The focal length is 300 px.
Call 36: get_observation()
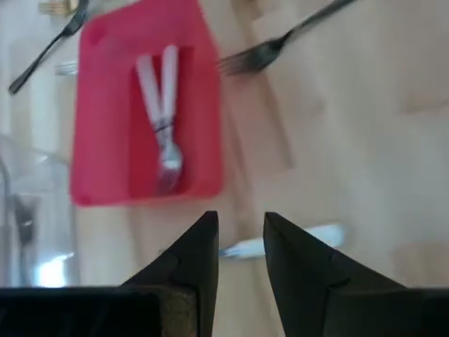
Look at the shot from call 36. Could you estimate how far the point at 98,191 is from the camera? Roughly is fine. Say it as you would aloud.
twenty-eight centimetres
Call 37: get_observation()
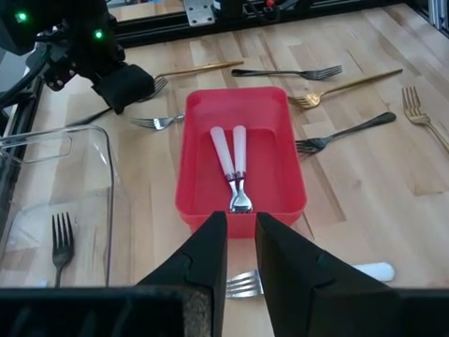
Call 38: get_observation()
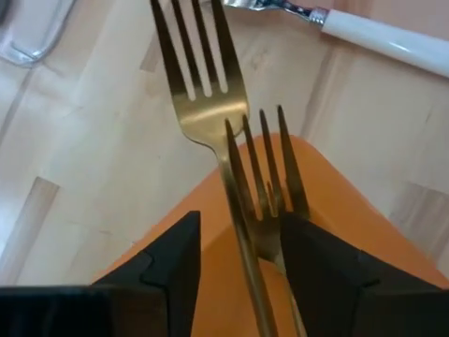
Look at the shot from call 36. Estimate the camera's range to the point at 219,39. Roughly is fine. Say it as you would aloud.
thirty-one centimetres
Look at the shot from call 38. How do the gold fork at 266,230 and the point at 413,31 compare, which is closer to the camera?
the gold fork at 266,230
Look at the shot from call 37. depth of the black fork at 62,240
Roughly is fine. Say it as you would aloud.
thirty-four centimetres
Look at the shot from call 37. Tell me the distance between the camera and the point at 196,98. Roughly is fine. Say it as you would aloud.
forty centimetres
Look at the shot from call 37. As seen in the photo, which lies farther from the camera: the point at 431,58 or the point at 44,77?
the point at 431,58
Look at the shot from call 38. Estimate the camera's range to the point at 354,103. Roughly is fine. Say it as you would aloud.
seventeen centimetres
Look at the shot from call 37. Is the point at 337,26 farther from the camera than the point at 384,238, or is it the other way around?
the point at 337,26
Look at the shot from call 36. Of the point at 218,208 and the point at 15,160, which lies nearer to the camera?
the point at 218,208
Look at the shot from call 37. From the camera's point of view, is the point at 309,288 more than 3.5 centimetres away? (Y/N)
Y
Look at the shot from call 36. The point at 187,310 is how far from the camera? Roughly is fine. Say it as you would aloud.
five centimetres
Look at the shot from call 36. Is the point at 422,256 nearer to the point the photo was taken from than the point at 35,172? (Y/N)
Y
